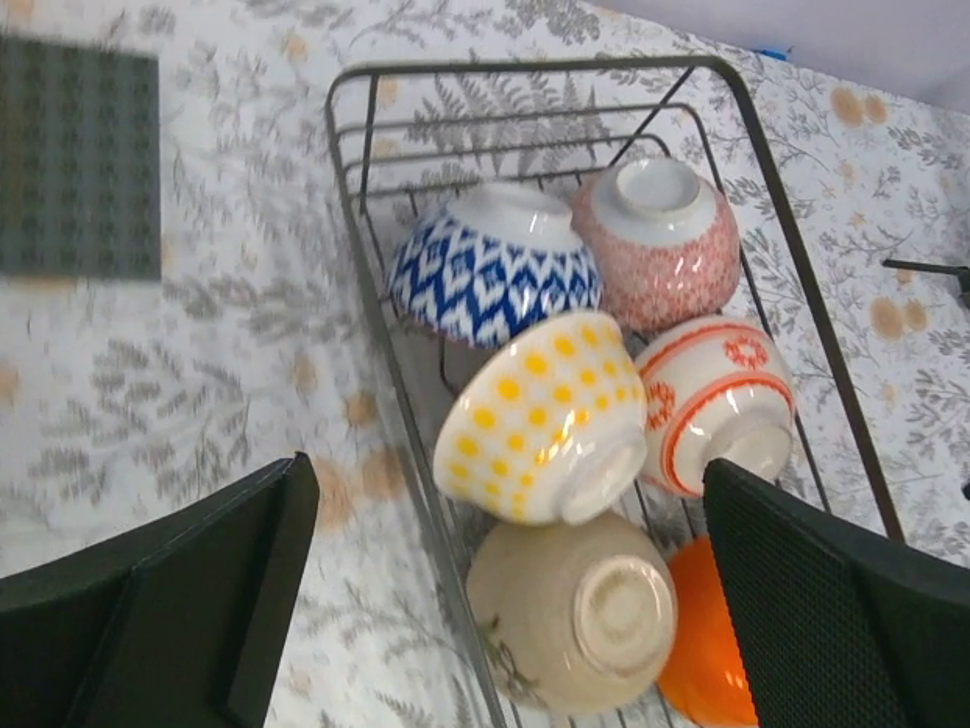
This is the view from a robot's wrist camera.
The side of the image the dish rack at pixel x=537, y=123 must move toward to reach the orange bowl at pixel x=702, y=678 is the right.
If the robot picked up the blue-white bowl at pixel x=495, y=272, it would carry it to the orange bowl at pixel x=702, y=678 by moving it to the right in the frame.
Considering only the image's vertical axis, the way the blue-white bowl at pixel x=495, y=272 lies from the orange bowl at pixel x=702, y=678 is up.
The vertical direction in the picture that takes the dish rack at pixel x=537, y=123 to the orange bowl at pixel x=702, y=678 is down.
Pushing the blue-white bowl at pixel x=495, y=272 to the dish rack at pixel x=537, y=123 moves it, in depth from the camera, farther
